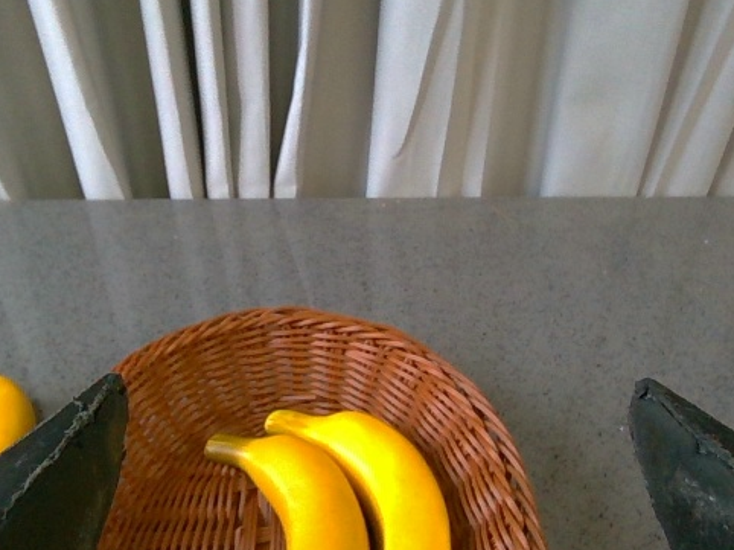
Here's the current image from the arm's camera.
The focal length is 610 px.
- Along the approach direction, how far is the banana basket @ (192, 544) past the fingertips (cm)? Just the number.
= 12.3
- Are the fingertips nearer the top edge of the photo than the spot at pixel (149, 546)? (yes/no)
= Yes.
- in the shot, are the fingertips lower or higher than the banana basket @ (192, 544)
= Higher.
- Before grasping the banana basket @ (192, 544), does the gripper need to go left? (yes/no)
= Yes.
